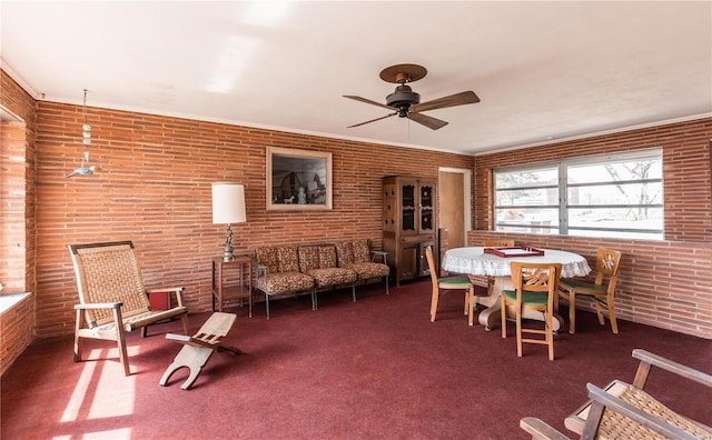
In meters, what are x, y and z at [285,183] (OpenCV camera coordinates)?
(-1.05, -0.54, 5.10)

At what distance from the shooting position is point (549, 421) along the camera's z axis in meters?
2.13

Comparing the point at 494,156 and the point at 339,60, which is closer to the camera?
the point at 339,60

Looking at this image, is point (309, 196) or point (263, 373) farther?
point (309, 196)

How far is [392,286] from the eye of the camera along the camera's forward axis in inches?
228

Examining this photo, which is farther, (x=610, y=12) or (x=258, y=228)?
(x=258, y=228)

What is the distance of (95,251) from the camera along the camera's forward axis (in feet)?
10.8

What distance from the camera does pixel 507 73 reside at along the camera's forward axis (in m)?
3.09

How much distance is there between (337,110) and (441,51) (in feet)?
5.84

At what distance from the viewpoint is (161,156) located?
4.18 metres

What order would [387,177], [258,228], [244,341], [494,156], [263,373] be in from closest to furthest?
[263,373] < [244,341] < [258,228] < [387,177] < [494,156]

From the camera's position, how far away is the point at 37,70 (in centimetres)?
295

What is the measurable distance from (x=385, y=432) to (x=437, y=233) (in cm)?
479

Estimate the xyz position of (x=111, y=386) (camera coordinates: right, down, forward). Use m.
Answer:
(-1.85, 1.26, 2.59)

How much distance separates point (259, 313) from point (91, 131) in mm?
2833

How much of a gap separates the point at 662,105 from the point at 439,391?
4.26 meters

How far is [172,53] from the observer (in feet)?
8.71

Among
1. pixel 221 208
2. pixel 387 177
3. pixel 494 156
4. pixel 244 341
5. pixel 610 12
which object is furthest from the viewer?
pixel 494 156

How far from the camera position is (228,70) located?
2.98m

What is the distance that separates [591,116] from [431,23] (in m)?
3.41

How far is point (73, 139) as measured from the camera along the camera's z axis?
3711 millimetres

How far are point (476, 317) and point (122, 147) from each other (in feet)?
15.1

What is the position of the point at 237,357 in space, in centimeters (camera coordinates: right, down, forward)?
(-107, 124, 308)
